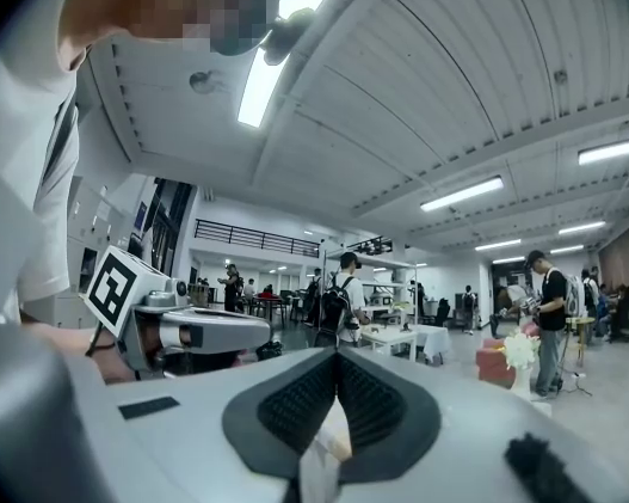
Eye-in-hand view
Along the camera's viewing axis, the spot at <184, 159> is 2.32m out.
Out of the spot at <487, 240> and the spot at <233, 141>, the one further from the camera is the spot at <487, 240>.
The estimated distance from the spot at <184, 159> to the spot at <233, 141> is 1.00m.
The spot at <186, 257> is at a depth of 6.38m.
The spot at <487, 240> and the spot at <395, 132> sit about 4.93m from each other.
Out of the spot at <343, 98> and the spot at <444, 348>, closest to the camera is the spot at <343, 98>.
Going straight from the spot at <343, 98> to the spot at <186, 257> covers 7.38m.
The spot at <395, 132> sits 1.67m from the camera.
